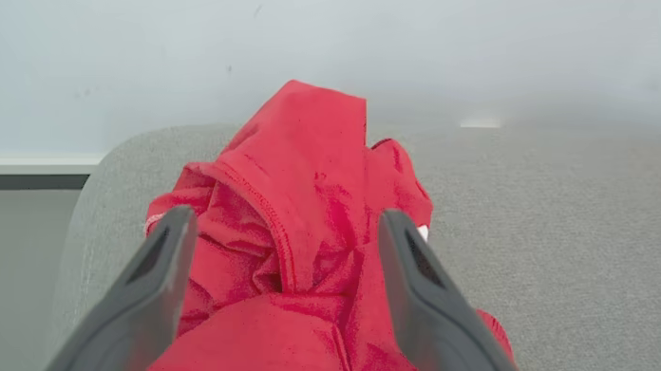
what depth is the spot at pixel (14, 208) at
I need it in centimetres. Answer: The depth is 64.1 cm.
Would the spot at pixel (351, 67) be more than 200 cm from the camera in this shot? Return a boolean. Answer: False
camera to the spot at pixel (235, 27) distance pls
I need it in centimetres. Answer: The spot at pixel (235, 27) sits about 54.7 cm away.
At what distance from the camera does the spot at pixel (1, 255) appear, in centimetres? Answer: Roughly 60.6 cm from the viewpoint.
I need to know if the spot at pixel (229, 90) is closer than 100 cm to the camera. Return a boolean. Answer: True
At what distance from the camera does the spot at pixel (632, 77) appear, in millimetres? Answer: Around 678 mm.
